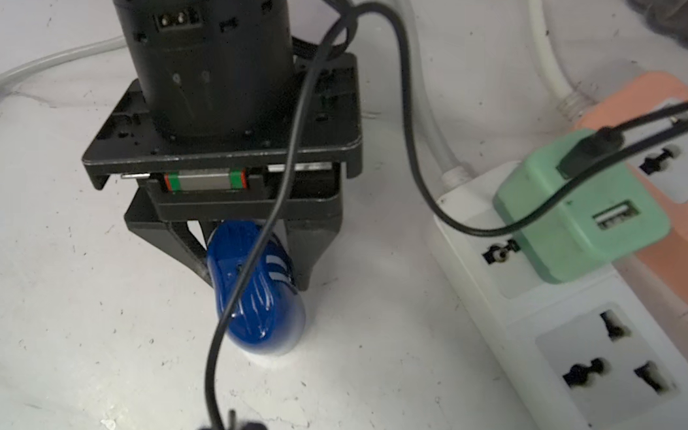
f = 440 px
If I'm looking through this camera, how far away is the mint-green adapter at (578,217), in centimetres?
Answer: It's 16.9 centimetres away.
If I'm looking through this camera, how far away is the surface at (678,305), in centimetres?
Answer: It's 23.8 centimetres away.
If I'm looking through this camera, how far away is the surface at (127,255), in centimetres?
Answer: It's 24.4 centimetres away.
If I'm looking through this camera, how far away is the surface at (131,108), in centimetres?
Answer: It's 15.9 centimetres away.
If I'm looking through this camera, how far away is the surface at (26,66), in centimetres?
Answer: It's 27.7 centimetres away.
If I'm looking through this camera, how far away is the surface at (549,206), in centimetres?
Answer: It's 17.2 centimetres away.
